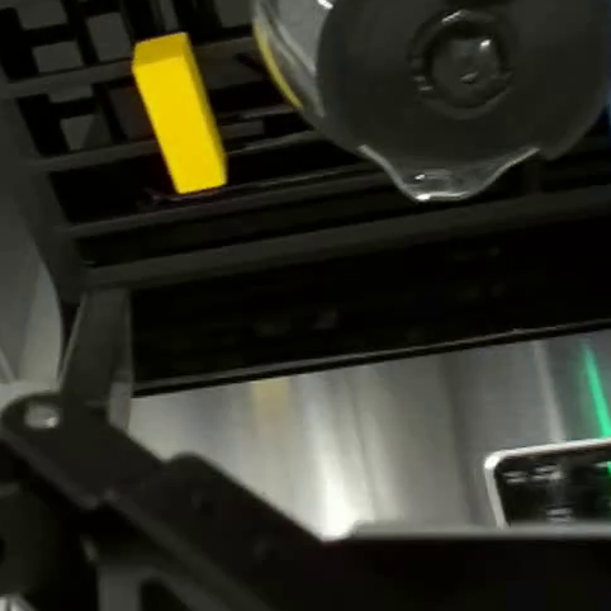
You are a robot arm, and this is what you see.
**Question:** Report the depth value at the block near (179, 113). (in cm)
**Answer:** 46.8 centimeters

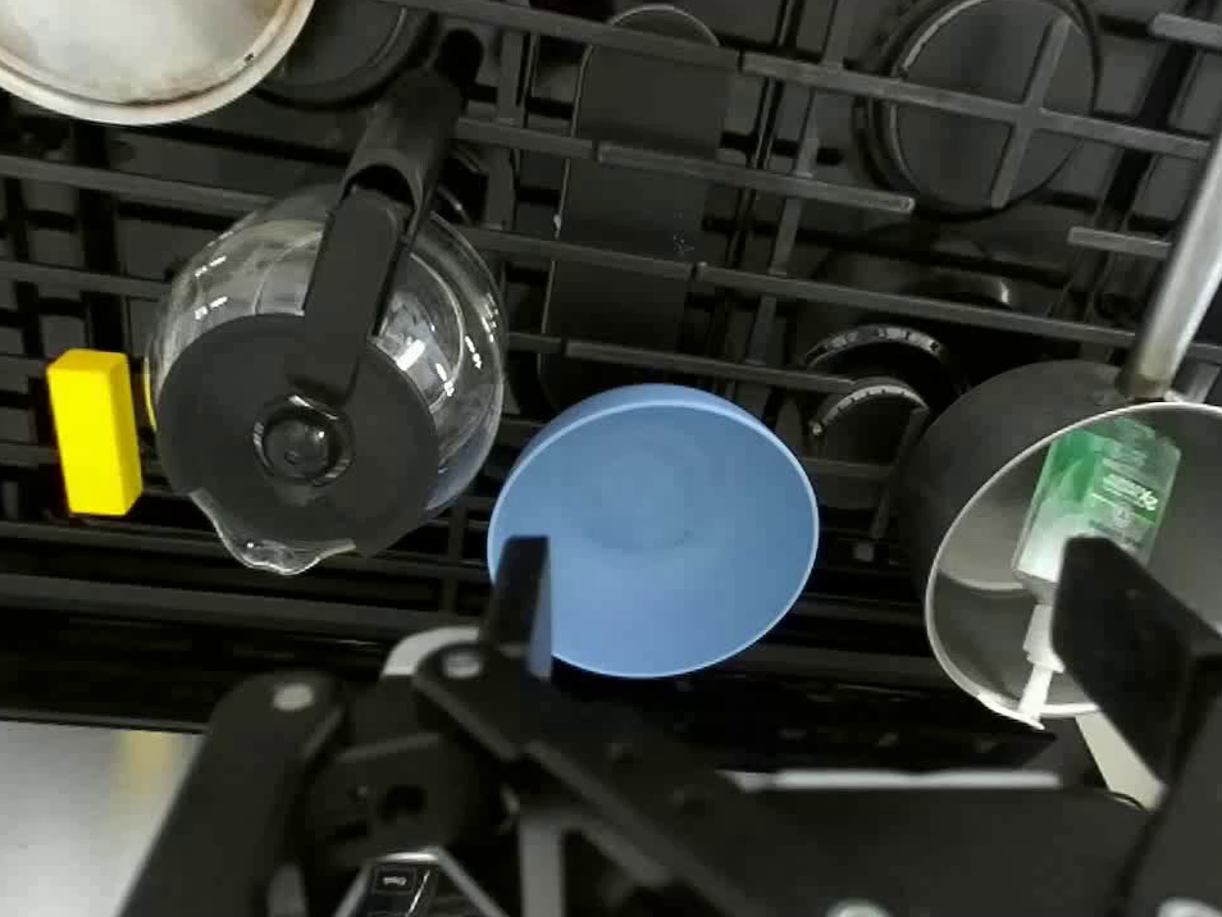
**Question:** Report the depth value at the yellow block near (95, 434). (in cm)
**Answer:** 46.6 centimeters

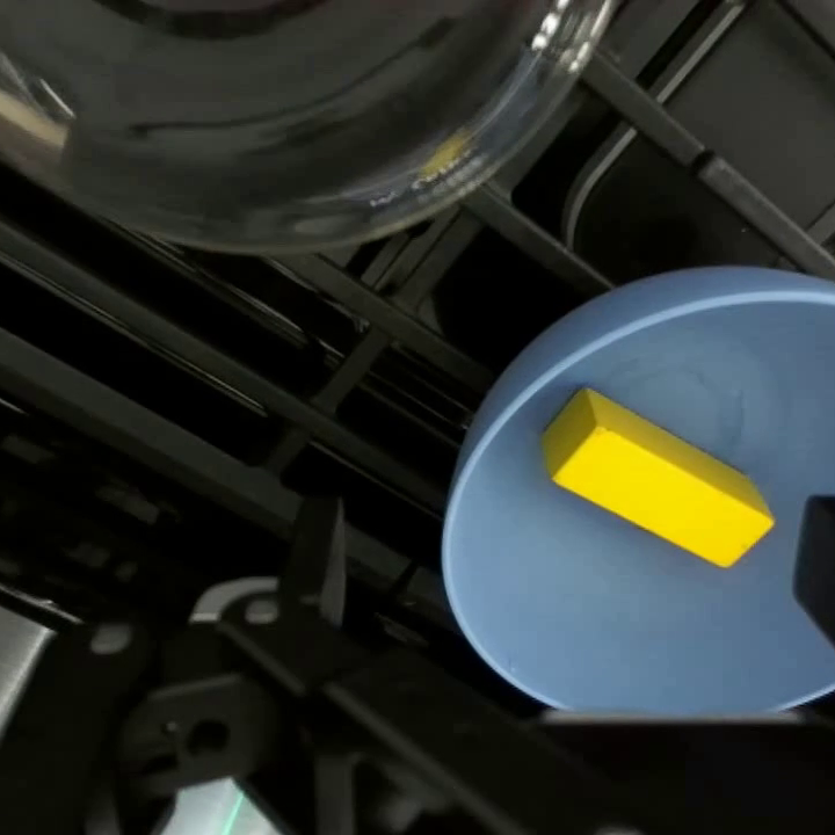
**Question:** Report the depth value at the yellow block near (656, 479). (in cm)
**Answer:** 29.5 centimeters

